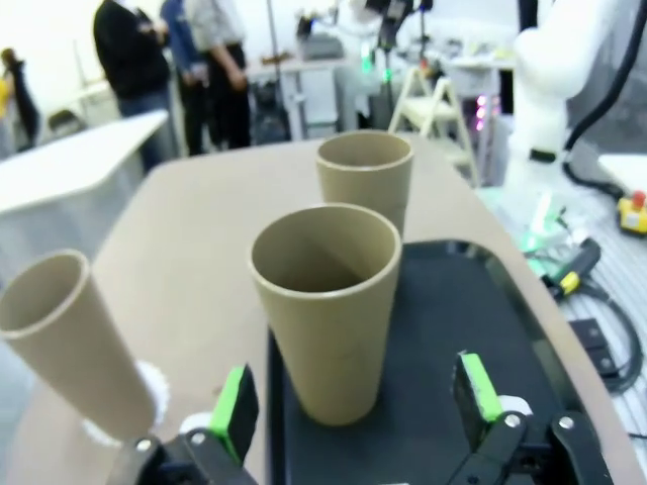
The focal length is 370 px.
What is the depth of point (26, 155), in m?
1.176
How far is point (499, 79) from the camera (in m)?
2.314
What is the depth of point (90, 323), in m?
0.202
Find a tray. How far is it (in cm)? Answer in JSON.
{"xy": [459, 302], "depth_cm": 37.1}
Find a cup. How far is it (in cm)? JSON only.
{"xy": [325, 263], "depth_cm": 26.1}
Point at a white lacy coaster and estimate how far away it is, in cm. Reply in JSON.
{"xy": [156, 381], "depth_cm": 32.1}
